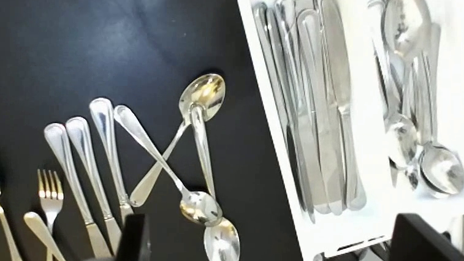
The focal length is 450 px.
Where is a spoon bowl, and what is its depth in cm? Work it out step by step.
Position in the image: (220, 235)
Edge pixels: (204, 246), (239, 246)
Apparent span = 239 - 204 = 35 px
Real span ≈ 4.0 cm
Depth = focal length * real span / apparent span = 450 * 4.0 / 35 = 51.4 cm
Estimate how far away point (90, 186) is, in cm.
48.5
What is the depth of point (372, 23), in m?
0.406
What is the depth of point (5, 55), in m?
0.431
